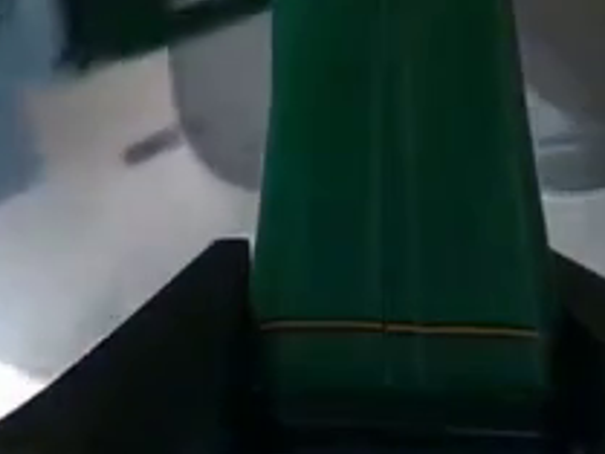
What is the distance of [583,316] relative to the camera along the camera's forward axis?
0.280ft

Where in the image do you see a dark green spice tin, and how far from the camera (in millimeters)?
(403, 93), 96 millimeters

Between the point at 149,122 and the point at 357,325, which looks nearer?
the point at 357,325

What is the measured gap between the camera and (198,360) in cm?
7.6

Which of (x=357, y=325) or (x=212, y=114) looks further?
(x=212, y=114)

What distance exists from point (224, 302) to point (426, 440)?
0.072ft

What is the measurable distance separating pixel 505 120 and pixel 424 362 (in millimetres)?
27

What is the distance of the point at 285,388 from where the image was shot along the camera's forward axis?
0.081 metres

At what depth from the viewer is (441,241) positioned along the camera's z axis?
0.087 m

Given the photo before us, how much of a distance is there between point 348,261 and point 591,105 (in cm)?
12.8

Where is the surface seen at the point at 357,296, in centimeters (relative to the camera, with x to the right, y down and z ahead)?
(0.5, 0.6, 8.4)

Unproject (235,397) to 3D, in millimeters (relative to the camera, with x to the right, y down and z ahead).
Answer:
(-6, 15, 87)

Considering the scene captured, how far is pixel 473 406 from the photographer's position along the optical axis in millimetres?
81

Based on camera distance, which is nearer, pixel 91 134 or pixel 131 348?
pixel 131 348

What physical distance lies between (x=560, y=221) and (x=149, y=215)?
96mm

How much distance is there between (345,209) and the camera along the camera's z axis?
88 mm

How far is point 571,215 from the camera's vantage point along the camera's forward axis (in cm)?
20.7

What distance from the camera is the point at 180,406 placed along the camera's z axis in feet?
0.227
